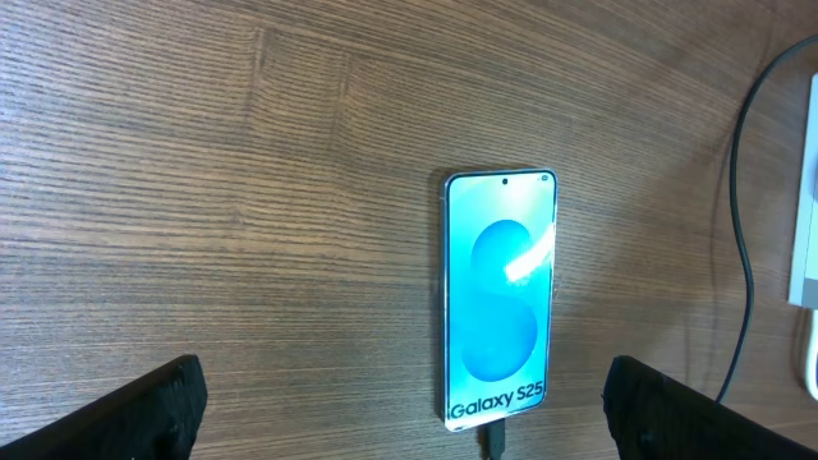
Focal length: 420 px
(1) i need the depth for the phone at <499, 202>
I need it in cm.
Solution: Roughly 21.7 centimetres.
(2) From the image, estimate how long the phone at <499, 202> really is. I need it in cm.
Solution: Roughly 14.3 centimetres.
